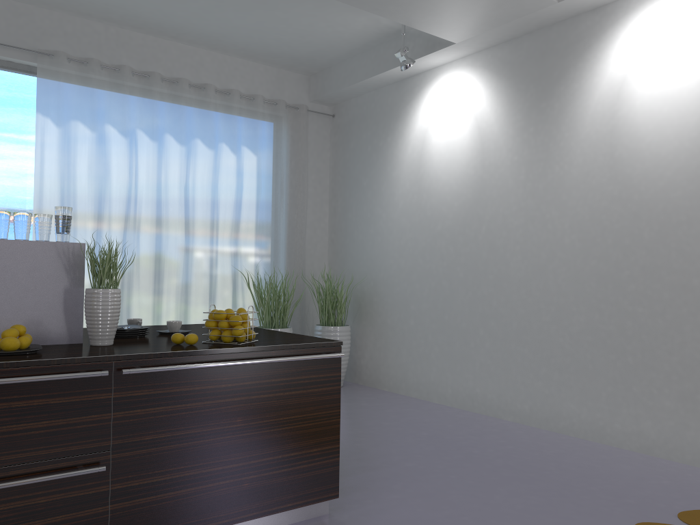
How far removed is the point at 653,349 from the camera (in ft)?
13.4

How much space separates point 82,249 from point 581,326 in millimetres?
3490

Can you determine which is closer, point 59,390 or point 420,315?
point 59,390

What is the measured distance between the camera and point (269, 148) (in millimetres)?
6681

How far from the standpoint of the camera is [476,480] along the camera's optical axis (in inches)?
139

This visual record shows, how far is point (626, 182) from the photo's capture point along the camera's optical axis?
429 cm

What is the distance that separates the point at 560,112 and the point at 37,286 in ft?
12.7

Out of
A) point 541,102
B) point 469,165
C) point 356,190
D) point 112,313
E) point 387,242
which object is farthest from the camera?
point 356,190

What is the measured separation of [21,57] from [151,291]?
2.33 metres

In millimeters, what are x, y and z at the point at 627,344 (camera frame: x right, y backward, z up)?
(1943, -4248, -577)

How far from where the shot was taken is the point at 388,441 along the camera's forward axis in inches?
171

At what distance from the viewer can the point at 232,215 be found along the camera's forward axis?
6.32 metres

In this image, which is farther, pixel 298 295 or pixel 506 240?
pixel 298 295

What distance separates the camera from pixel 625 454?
4122 millimetres

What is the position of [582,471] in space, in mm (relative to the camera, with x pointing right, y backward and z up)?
(1433, -3732, -1286)

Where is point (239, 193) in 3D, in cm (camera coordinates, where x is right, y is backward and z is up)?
(-117, -642, 73)

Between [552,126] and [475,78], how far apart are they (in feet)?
3.27

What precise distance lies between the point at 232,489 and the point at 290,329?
11.4 feet

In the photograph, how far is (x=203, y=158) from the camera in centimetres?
618

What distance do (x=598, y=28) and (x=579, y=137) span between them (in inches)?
31.4

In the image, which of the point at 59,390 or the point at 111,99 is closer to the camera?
the point at 59,390

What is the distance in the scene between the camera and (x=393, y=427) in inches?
187

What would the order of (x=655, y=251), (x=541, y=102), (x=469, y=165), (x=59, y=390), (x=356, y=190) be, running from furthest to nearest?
1. (x=356, y=190)
2. (x=469, y=165)
3. (x=541, y=102)
4. (x=655, y=251)
5. (x=59, y=390)
